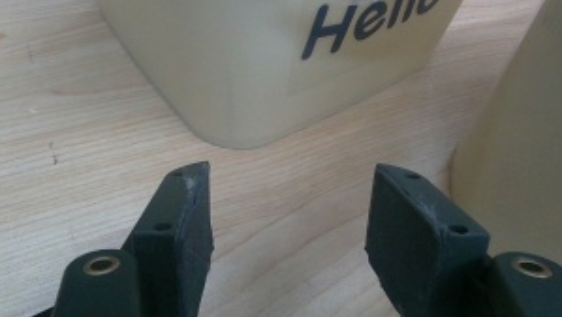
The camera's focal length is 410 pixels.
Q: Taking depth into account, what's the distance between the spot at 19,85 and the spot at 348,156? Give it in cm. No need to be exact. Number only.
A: 15
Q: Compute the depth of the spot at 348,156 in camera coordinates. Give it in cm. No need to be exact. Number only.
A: 17
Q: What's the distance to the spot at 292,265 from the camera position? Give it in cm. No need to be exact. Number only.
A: 14
